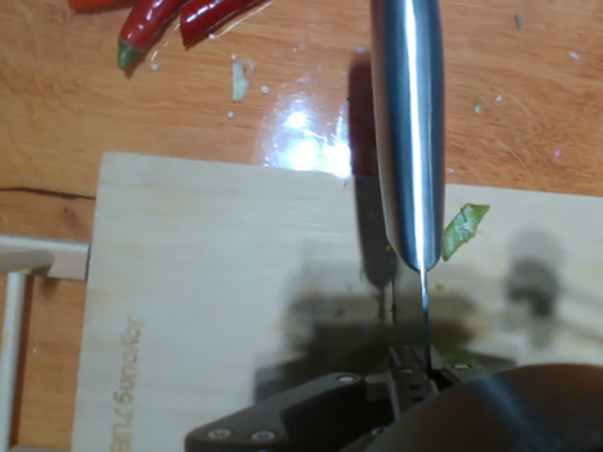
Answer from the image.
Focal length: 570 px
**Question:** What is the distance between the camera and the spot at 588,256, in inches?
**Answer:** about 11.6 inches

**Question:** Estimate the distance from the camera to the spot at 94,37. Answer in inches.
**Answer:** about 12.7 inches

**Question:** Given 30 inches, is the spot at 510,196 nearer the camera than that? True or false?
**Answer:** true

